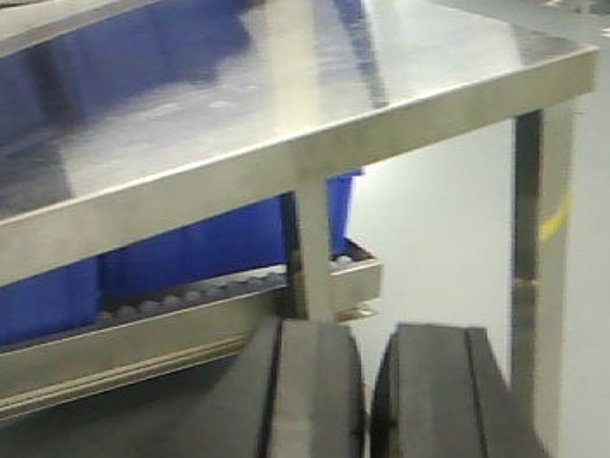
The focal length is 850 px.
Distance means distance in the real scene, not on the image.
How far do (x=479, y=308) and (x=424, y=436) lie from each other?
149.0 centimetres

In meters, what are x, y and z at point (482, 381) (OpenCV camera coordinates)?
(0.021, 0.018, 0.102)

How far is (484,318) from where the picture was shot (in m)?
1.521

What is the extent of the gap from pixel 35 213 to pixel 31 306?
2.318 feet

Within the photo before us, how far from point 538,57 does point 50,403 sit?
0.809m

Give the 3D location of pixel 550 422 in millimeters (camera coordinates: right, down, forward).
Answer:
(233, 184, 809)

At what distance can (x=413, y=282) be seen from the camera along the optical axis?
1638mm

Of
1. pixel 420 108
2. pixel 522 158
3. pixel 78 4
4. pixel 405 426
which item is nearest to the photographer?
pixel 405 426

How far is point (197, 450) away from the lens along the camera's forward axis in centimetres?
8.9

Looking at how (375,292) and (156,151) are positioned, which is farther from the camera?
(375,292)

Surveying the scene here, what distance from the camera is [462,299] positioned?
157.6 centimetres

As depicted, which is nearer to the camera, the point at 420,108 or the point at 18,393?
the point at 420,108

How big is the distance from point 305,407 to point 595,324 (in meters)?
1.474

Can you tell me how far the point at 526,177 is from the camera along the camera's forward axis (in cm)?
70.8

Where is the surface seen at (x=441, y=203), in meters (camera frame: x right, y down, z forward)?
(0.310, -0.059, 1.919)

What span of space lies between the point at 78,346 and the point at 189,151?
2.302 ft

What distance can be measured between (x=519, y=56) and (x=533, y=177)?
0.370 ft

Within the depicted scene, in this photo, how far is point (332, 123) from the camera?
54.8 cm

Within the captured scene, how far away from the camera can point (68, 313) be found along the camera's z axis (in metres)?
1.159

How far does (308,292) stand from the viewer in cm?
117.4

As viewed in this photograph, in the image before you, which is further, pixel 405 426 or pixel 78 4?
pixel 78 4

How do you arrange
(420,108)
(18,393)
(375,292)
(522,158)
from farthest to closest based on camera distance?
(375,292) → (18,393) → (522,158) → (420,108)

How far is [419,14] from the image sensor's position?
78.4 centimetres
